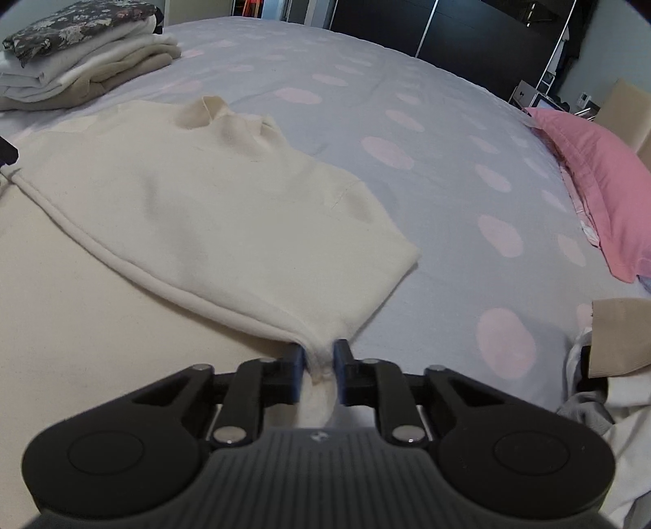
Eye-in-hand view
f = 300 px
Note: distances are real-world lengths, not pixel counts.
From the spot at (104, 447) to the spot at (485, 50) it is 251.4 cm.
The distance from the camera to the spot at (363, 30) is 175.5 cm.
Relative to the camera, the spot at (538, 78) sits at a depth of 144.4 cm.
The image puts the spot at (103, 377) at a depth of 13.4 cm.
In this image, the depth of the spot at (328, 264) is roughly 18.8 cm.
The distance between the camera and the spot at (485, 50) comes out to 149.5 cm.
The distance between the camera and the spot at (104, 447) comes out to 4.4 cm.
